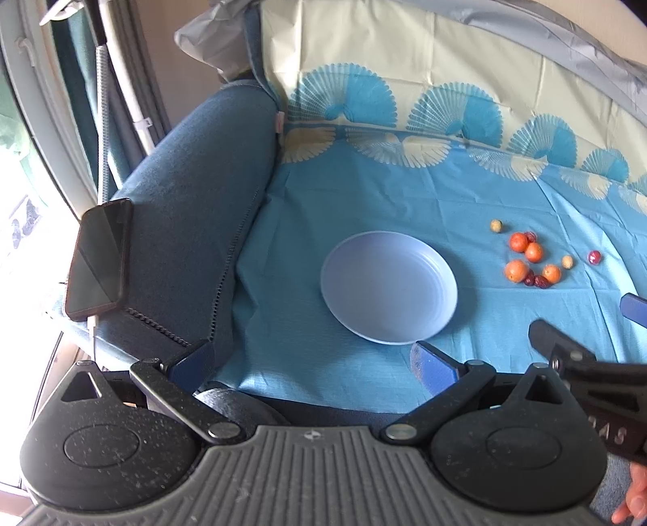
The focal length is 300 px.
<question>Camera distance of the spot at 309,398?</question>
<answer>approx. 12.9in</answer>
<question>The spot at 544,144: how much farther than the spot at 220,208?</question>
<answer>approx. 7.4in</answer>
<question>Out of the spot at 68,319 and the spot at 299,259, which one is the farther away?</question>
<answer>the spot at 299,259</answer>
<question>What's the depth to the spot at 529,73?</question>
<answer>approx. 19.5in</answer>
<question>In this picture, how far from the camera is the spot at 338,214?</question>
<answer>approx. 21.1in</answer>
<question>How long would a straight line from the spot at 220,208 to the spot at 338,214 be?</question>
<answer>approx. 8.5in</answer>
